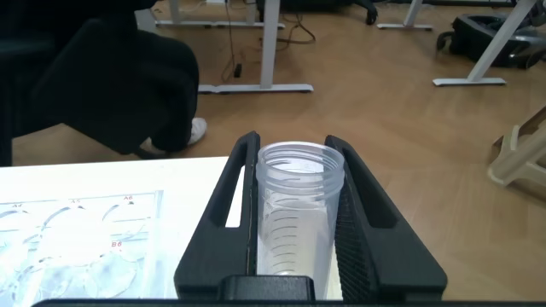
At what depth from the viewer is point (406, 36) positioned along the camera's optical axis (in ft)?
7.835

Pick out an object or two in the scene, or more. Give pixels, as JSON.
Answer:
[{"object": "clear test tube", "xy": [298, 213]}]

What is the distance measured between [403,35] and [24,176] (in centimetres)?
275.7

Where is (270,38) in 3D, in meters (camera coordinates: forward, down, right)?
(1.392, -0.593, -0.004)

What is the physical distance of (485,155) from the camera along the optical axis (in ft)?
4.654

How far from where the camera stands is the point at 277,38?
2.166m

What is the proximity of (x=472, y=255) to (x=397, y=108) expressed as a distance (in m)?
0.903

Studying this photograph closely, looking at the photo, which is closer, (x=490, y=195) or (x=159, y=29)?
(x=490, y=195)

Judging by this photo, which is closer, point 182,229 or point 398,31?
point 182,229

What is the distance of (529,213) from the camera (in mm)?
1175

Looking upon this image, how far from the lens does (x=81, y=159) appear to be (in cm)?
122.0

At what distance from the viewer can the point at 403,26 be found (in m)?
2.467

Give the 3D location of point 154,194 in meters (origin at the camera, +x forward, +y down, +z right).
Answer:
(0.211, 0.029, -0.089)

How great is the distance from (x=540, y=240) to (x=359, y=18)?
2.227 metres

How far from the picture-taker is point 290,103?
160.0 centimetres

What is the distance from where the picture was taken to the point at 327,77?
1830mm

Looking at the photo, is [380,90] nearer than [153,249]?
No

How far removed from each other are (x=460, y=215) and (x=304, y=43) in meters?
1.593
